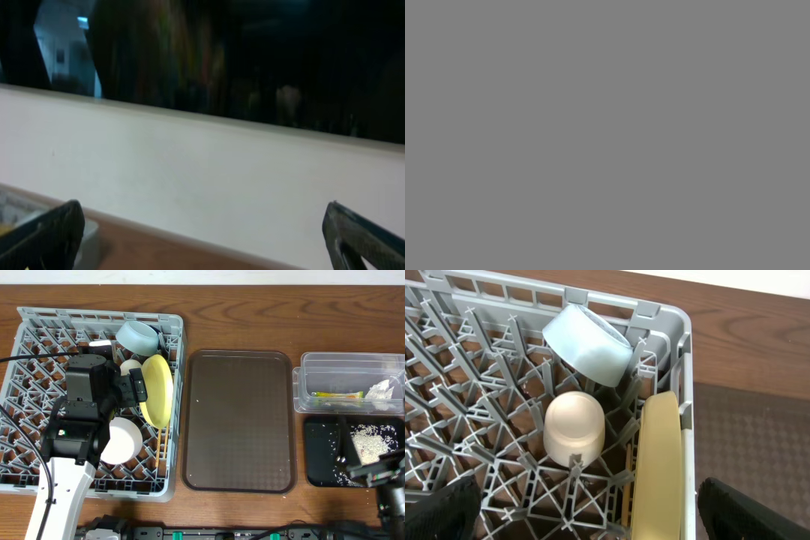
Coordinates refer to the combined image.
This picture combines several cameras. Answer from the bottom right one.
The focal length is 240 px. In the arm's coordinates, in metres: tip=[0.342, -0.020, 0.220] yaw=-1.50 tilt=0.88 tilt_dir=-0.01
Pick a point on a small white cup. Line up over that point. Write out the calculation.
Small white cup: pixel (573, 429)
Spot straight below the gripper: (567, 506)
Offset right in the picture ≈ 0.001 m
Offset up in the picture ≈ 0.065 m
Picture right, in the arm's axes = (cos(yaw), sin(yaw)) = (cos(-1.50), sin(-1.50)) = (0.071, -0.997)
Picture up, in the arm's axes = (-sin(yaw), cos(yaw)) = (0.997, 0.071)
Move = offset right * picture right + offset up * picture up = 0.001 * (0.071, -0.997) + 0.065 * (0.997, 0.071) = (0.065, 0.004) m
Goal = tip + move = (0.342, -0.020) + (0.065, 0.004) = (0.407, -0.016) m
Length of the move = sqrt(0.065^2 + 0.004^2) = 0.065 m
Lined up already (within 0.02 m)? 0.065 >= 0.02, so no
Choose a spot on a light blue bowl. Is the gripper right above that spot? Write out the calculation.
Light blue bowl: pixel (588, 334)
Spot straight below the gripper: (567, 506)
Offset right in the picture ≈ 0.013 m
Offset up in the picture ≈ 0.164 m
Picture right, in the arm's axes = (cos(yaw), sin(yaw)) = (cos(-1.50), sin(-1.50)) = (0.071, -0.997)
Picture up, in the arm's axes = (-sin(yaw), cos(yaw)) = (0.997, 0.071)
Move = offset right * picture right + offset up * picture up = 0.013 * (0.071, -0.997) + 0.164 * (0.997, 0.071) = (0.164, -0.001) m
Goal = tip + move = (0.342, -0.020) + (0.164, -0.001) = (0.506, -0.021) m
Length of the move = sqrt(0.164^2 + (-0.001)^2) = 0.164 m
Lined up (within 0.02 m)? 0.164 >= 0.02, so no
